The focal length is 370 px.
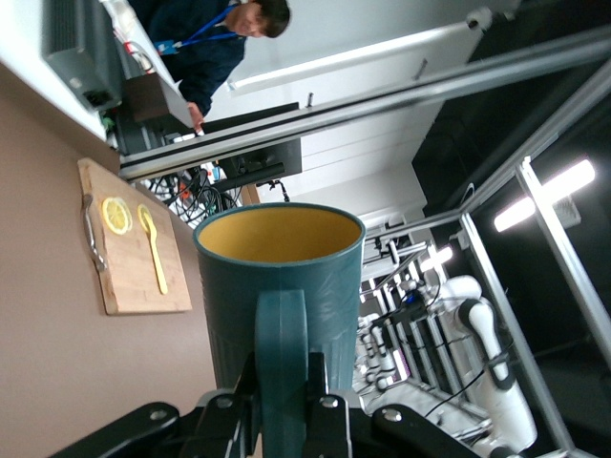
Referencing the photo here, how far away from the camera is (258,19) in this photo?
5.515 ft

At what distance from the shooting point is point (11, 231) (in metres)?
0.378

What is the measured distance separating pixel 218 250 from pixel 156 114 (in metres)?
0.634

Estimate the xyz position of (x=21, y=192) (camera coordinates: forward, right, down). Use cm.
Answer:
(40.9, -32.0, -4.6)

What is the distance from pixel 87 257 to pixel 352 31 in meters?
3.076

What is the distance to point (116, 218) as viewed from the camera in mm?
578

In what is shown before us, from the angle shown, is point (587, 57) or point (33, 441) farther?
point (587, 57)

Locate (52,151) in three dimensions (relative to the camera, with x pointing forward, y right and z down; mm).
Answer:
(491, -343, -110)

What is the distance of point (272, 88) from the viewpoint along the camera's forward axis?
3193 mm

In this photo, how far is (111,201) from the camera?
572 mm

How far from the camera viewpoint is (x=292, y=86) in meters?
3.257

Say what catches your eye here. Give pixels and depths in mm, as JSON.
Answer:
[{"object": "cup", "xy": [282, 277], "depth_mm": 131}]

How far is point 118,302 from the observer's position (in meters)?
0.516

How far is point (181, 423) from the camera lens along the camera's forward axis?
11.4cm

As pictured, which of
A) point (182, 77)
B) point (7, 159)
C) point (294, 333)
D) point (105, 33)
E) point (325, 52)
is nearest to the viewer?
point (294, 333)

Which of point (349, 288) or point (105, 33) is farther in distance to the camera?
point (105, 33)

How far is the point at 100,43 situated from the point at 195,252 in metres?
0.571

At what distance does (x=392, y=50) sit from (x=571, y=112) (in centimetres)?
247.6
